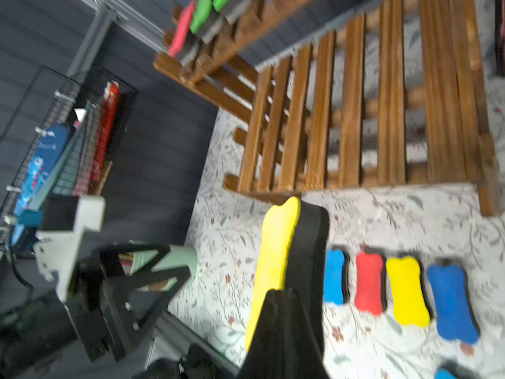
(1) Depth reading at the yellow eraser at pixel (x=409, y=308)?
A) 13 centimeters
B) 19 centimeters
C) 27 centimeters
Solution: C
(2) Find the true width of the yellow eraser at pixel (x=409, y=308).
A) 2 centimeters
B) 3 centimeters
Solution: B
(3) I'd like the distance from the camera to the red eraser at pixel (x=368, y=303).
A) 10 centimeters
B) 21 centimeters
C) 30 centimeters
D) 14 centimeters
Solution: C
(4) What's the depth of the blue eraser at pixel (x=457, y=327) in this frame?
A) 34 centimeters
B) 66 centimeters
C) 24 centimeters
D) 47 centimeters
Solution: C
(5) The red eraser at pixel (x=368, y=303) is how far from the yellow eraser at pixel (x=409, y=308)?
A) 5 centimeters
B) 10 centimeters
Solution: A
